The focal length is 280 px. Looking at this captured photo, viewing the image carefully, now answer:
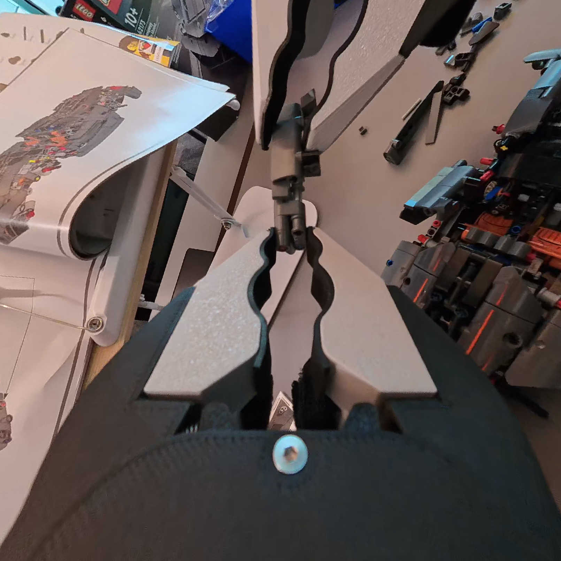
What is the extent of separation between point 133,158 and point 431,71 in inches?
11.51

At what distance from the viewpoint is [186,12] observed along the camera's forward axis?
1.402 ft

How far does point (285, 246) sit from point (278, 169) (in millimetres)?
38

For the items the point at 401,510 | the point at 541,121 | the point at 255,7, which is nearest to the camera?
the point at 401,510

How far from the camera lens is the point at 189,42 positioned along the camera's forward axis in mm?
435

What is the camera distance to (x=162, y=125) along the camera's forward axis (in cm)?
23.1

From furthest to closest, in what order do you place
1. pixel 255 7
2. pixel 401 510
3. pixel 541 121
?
1. pixel 541 121
2. pixel 255 7
3. pixel 401 510

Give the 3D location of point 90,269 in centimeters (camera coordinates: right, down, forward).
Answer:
(-14.7, -1.1, 22.4)

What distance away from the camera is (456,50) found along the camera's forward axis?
0.25m

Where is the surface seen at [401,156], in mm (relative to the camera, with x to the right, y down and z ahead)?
(120, -124, 264)

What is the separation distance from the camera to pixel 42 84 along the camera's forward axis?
266 millimetres

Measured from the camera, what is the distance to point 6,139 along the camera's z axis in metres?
0.23

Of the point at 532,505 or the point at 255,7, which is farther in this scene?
the point at 255,7

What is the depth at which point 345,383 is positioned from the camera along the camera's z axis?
0.07 meters

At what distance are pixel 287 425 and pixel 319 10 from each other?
323 mm

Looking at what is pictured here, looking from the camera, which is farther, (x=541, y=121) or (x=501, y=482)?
(x=541, y=121)

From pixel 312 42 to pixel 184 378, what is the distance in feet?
0.56

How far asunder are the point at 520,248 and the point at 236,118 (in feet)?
1.69

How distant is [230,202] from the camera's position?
464mm

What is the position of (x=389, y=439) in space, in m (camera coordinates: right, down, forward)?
(0.020, 0.028, 0.053)

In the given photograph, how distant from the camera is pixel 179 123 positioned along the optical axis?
0.23 meters

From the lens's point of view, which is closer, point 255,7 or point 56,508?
point 56,508

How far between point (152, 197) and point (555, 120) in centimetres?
30.0
